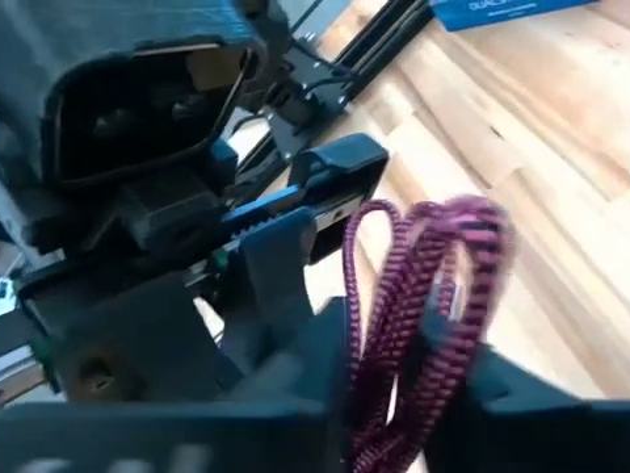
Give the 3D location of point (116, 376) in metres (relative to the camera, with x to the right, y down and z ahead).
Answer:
(-0.053, 0.037, 0.115)

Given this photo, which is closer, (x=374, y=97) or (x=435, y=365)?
(x=435, y=365)

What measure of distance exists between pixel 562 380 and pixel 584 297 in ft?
0.218

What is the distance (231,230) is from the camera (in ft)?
0.467

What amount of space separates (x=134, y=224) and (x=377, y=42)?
1.851ft

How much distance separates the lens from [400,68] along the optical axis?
1.840ft

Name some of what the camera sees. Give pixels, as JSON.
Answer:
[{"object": "maroon cable", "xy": [399, 361]}]

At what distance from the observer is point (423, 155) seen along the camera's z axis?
48.4 centimetres

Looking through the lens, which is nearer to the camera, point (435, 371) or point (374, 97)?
point (435, 371)

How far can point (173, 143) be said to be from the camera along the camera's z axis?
120mm

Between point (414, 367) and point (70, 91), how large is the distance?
0.093m

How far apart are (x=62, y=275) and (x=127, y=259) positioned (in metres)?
0.017

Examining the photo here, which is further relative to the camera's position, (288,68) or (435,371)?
(288,68)

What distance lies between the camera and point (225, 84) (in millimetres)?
113

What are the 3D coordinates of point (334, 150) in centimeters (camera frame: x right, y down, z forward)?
(0.8, -3.3, 16.6)

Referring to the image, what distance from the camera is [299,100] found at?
58.9cm

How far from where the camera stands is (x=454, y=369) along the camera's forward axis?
0.221ft

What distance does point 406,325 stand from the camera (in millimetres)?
81
